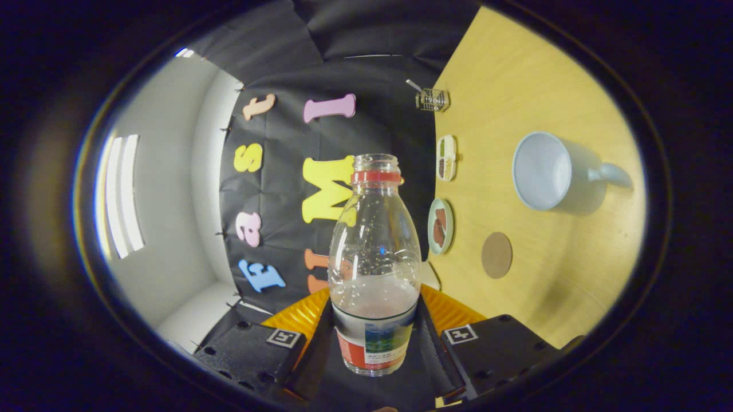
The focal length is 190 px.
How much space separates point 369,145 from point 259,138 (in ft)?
2.27

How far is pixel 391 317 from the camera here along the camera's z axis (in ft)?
0.30

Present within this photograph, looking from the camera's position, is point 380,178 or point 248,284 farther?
point 248,284

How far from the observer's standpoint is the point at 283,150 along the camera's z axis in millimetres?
875

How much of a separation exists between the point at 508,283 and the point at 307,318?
280 mm

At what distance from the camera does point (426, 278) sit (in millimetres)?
549

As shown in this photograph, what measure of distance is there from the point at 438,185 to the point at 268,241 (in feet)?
3.16

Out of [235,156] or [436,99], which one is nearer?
[436,99]

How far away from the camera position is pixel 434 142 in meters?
0.74

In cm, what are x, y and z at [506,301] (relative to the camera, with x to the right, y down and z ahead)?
(20.5, 15.5, 20.0)

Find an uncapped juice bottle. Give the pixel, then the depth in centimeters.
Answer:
(375, 257), 9.5 centimeters

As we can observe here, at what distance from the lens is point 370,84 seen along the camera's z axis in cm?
73.8

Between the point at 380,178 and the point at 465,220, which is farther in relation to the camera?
the point at 465,220

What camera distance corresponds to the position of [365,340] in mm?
94

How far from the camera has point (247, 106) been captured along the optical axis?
0.87 metres

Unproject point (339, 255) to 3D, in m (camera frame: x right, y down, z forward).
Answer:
(-0.018, 0.027, 0.100)

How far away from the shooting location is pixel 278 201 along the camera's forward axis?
36.28 inches

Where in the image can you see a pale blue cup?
(544, 170)

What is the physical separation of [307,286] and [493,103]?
1.19m
